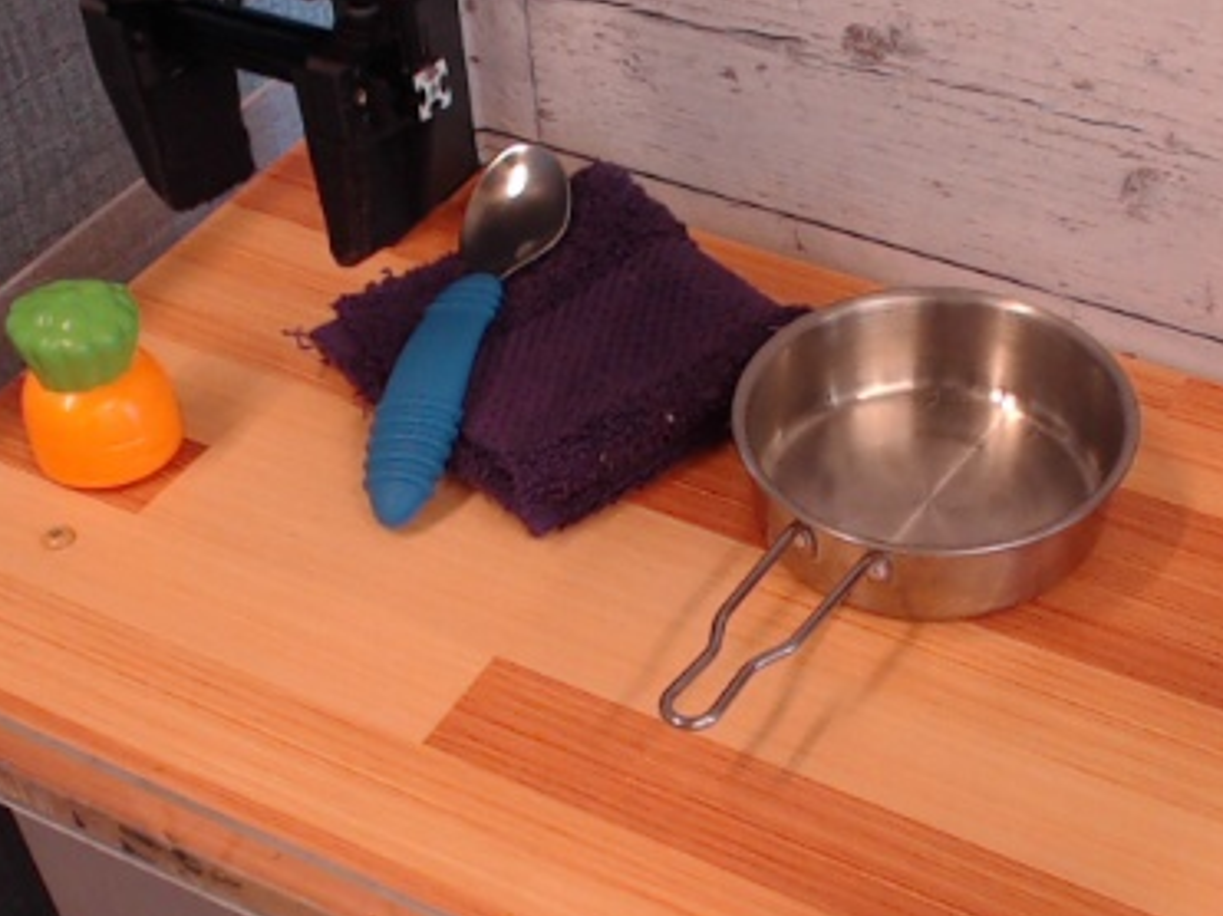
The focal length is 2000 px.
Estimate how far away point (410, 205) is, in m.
0.454
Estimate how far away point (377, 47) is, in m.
0.416
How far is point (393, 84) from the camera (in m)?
0.416
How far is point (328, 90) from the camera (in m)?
0.414
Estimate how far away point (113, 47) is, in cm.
44.6
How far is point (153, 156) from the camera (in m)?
0.463
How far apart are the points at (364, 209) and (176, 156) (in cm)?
6.3
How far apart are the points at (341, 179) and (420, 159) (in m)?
0.024
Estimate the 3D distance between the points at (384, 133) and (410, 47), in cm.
2.1
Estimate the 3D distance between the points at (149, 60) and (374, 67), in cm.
6.8
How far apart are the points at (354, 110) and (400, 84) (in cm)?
1.1
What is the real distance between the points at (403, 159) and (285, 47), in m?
0.035
